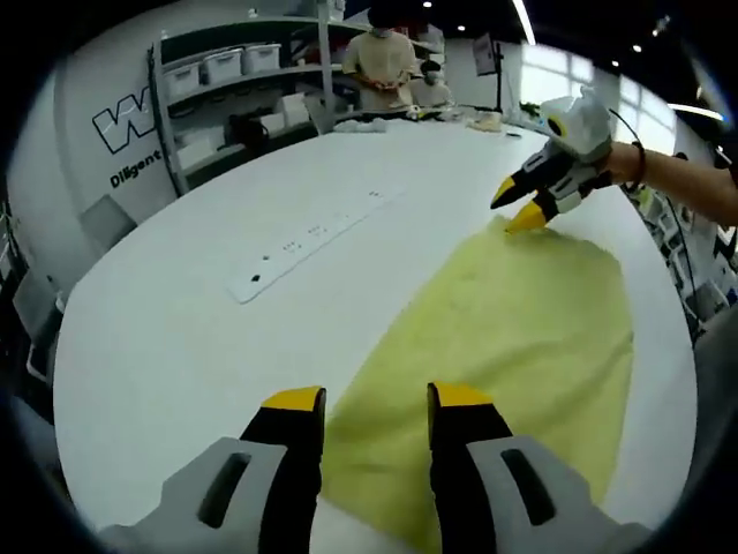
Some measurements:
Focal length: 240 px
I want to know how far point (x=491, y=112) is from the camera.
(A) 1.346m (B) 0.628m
A
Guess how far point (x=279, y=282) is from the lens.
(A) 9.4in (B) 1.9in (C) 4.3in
A
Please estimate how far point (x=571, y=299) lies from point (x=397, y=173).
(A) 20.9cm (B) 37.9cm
B
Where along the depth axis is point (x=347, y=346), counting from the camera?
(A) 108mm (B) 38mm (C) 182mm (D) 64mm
C
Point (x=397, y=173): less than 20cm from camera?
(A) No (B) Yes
A
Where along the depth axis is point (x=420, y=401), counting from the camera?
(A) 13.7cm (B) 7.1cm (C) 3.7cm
A
